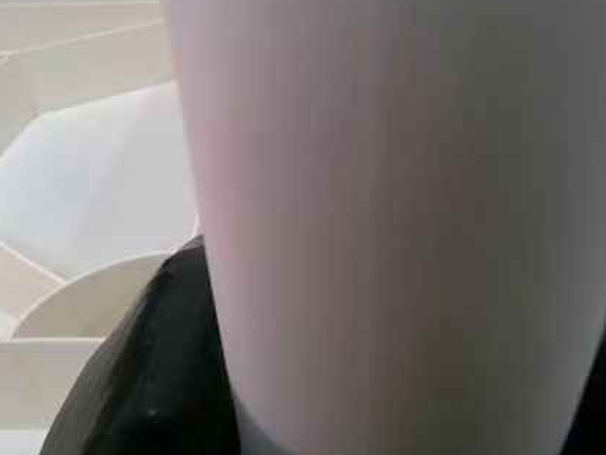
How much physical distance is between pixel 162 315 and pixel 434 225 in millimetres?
30

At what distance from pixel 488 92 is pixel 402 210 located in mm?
13

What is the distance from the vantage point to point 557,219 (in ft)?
0.176

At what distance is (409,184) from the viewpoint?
0.052 m

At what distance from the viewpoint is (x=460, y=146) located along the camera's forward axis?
0.164ft

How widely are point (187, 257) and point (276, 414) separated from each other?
20mm

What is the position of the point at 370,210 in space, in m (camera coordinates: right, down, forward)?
(0.006, -0.002, 0.054)

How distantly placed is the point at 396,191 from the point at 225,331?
2.3 cm

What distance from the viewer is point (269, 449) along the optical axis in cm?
6.3

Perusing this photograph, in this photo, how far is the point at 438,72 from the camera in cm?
4.7

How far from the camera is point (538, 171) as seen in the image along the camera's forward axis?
2.00 inches

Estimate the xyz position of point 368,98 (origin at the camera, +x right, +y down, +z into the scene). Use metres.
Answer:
(0.006, -0.011, 0.050)

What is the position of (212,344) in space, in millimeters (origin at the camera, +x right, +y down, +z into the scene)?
(-9, 12, 62)

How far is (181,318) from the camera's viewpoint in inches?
2.46

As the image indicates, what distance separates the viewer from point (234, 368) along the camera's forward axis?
6.2 centimetres

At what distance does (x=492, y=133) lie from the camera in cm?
4.9
